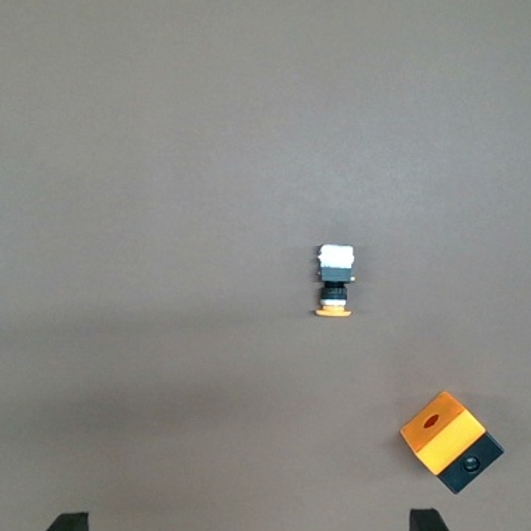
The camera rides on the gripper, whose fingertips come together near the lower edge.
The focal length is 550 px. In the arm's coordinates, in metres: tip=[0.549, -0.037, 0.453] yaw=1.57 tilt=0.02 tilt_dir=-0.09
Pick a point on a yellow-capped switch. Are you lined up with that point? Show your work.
Yellow-capped switch: at (335, 281)
Spot straight below the gripper: (272, 321)
Offset right in the image: about 0.068 m
Offset up in the image: about 0.045 m
Image right, in the arm's axes = (cos(yaw), sin(yaw)) = (cos(1.57), sin(1.57)) = (0.001, 1.000)
Image up, in the arm's axes = (-sin(yaw), cos(yaw)) = (-1.000, 0.001)
Move = offset right * image right + offset up * image up = 0.068 * (0.001, 1.000) + 0.045 * (-1.000, 0.001) = (-0.045, 0.068) m
New position = tip + move = (0.549, -0.037) + (-0.045, 0.068) = (0.504, 0.031) m
Distance to move = sqrt((-0.045)^2 + 0.068^2) = 0.082 m
Lined up (within 0.02 m)? 0.082 >= 0.02, so no
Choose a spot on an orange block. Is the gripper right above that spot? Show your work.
Orange block: at (447, 434)
Spot straight below the gripper: (272, 321)
Offset right in the image: about 0.179 m
Offset up in the image: about -0.113 m
Image right, in the arm's axes = (cos(yaw), sin(yaw)) = (cos(1.57), sin(1.57)) = (0.001, 1.000)
Image up, in the arm's axes = (-sin(yaw), cos(yaw)) = (-1.000, 0.001)
Move = offset right * image right + offset up * image up = 0.179 * (0.001, 1.000) + (-0.113) * (-1.000, 0.001) = (0.113, 0.179) m
New position = tip + move = (0.549, -0.037) + (0.113, 0.179) = (0.662, 0.142) m
Distance to move = sqrt(0.113^2 + 0.179^2) = 0.212 m
Lined up (within 0.02 m)? 0.212 >= 0.02, so no
